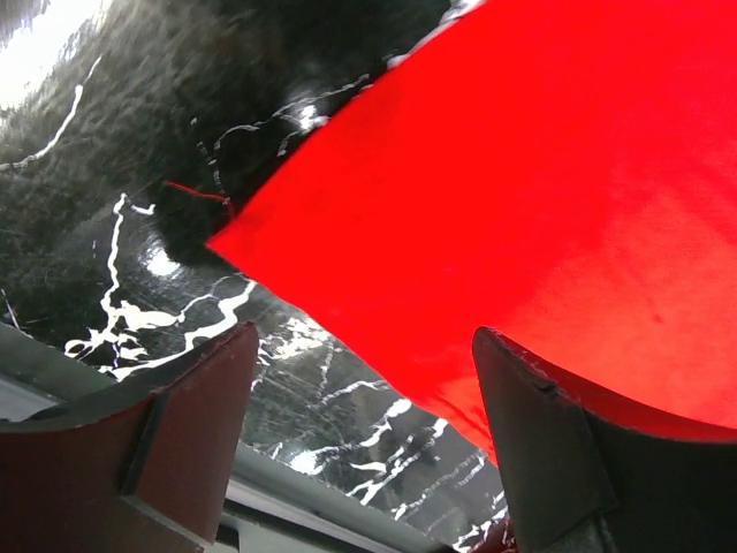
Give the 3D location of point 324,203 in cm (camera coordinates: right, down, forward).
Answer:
(-1.6, -2.7, 15.8)

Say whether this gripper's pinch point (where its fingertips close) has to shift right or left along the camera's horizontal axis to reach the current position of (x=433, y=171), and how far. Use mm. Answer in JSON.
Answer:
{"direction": "right", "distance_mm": 25}

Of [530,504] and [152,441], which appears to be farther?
[530,504]

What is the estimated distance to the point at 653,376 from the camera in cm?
27.0

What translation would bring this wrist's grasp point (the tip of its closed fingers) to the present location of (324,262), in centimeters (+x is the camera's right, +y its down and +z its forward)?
(-1.6, -2.6, 2.1)

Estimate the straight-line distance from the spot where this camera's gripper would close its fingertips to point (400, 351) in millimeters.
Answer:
58

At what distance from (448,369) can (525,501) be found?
0.115m

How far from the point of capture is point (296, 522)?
0.266m

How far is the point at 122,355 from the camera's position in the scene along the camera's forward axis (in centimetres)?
16.9

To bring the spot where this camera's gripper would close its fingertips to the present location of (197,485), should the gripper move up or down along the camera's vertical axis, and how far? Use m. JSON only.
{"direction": "down", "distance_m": 0.026}

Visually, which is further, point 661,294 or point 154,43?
point 661,294

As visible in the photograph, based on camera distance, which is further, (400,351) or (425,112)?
(400,351)

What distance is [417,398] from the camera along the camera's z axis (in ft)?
0.733

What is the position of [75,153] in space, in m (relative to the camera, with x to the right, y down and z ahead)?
(-0.086, -0.037, 0.129)

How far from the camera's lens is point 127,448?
7.0 centimetres

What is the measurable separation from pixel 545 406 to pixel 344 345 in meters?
0.114

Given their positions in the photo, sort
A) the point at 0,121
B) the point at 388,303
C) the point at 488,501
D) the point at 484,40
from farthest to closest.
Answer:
the point at 488,501 > the point at 388,303 > the point at 484,40 > the point at 0,121

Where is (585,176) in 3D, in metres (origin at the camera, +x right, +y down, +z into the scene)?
(0.087, -0.042, 0.181)

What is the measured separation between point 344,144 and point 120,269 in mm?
87

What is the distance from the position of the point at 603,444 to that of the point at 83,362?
0.173 meters

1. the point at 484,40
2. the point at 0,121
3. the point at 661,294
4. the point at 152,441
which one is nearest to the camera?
the point at 152,441

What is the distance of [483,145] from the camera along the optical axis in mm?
163

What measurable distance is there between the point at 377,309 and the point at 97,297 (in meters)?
0.103

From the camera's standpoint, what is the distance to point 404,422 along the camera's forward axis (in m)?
0.235

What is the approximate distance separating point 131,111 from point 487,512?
31.8 centimetres

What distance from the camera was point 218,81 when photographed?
0.129 m

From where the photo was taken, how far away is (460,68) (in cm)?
14.6
